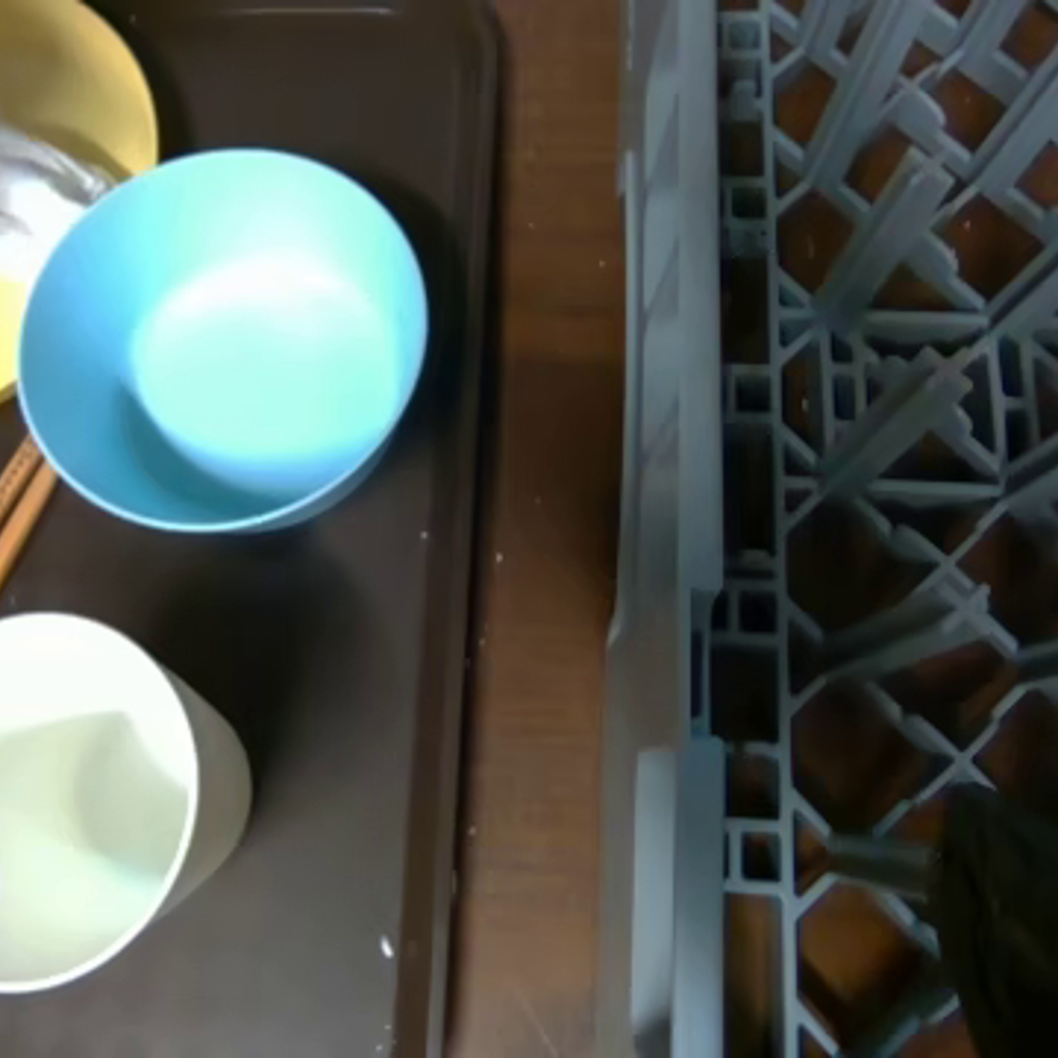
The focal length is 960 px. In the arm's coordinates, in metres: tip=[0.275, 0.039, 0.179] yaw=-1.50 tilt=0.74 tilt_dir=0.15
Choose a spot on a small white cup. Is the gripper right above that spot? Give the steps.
Small white cup: at (42, 721)
Spot straight below the gripper: (493, 848)
Gap right in the image ≈ -0.118 m
Gap up in the image ≈ 0.031 m
Image right, in the arm's axes = (cos(yaw), sin(yaw)) = (cos(-1.50), sin(-1.50)) = (0.071, -0.997)
Image up, in the arm's axes = (-sin(yaw), cos(yaw)) = (0.997, 0.071)
Move = gap right × image right + gap up × image up = -0.118 × (0.071, -0.997) + 0.031 × (0.997, 0.071) = (0.023, 0.120) m
Goal = tip + move = (0.275, 0.039) + (0.023, 0.120) = (0.298, 0.159) m
Distance to move = √(0.023² + 0.120²) = 0.122 m
Lined up (within 0.02 m)? 0.122 ≥ 0.02, so no
